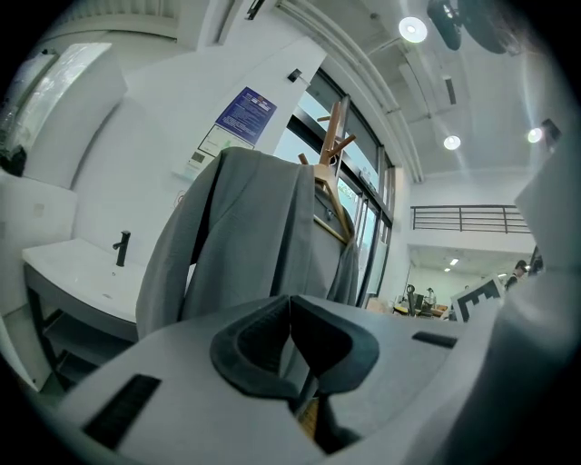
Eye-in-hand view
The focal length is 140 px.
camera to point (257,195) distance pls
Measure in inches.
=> 9.2 in
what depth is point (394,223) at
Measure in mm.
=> 3434 mm
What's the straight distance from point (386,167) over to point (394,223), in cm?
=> 186.0 cm
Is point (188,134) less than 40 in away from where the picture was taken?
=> Yes
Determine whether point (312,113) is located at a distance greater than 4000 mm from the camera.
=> No
